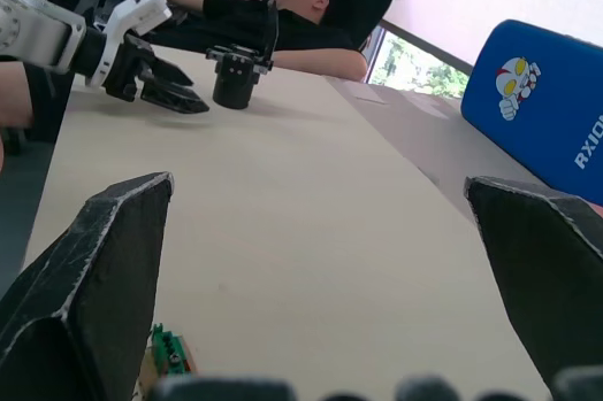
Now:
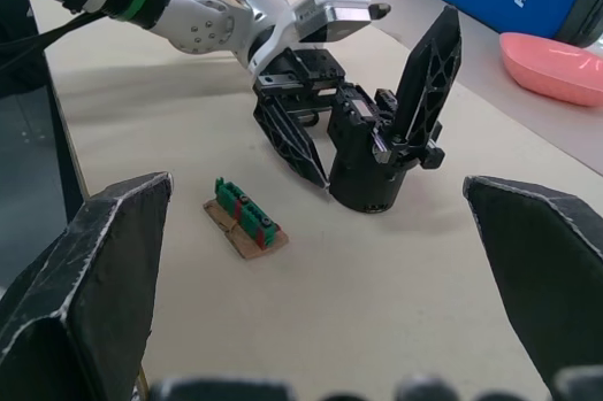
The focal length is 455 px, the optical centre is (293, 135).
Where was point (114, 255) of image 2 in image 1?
on the gripper
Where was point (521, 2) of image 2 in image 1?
[583, 164]
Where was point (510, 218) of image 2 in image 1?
on the gripper
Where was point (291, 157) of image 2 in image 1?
hidden
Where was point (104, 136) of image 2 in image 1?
hidden
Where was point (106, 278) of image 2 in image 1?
on the gripper
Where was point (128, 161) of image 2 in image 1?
hidden
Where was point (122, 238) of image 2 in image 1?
on the gripper
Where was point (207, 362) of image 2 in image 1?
out of view
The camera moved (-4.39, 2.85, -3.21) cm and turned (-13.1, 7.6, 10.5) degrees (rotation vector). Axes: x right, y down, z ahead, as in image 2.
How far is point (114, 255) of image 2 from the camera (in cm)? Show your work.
Same point in image 1: it moves with the camera, so can't triangulate
Depth ≈ 7.0 cm
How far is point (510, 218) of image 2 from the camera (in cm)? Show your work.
Same point in image 1: it moves with the camera, so can't triangulate
Depth ≈ 8.6 cm
